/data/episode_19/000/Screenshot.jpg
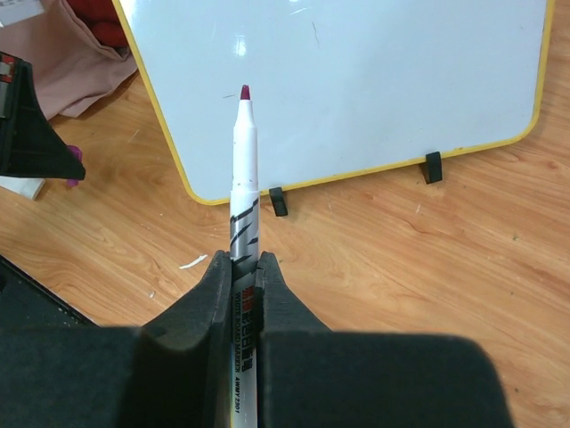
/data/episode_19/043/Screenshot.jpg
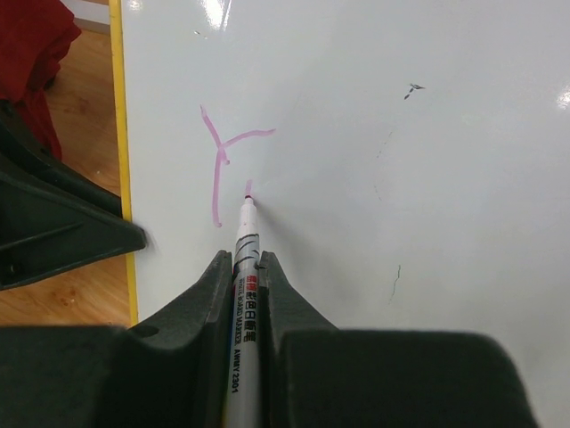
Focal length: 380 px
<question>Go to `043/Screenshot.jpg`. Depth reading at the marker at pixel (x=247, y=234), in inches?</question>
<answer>6.1 in</answer>
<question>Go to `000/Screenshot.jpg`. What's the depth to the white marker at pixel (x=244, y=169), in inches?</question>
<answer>4.8 in</answer>
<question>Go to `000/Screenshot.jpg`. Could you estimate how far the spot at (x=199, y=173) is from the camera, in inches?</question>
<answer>15.2 in</answer>
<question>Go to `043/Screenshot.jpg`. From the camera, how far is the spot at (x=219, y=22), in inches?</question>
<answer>6.3 in</answer>
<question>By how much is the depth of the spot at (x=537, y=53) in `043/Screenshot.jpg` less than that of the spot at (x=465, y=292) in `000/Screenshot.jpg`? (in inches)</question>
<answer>9.0 in</answer>
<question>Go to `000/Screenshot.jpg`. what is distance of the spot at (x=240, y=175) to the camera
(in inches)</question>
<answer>4.8 in</answer>
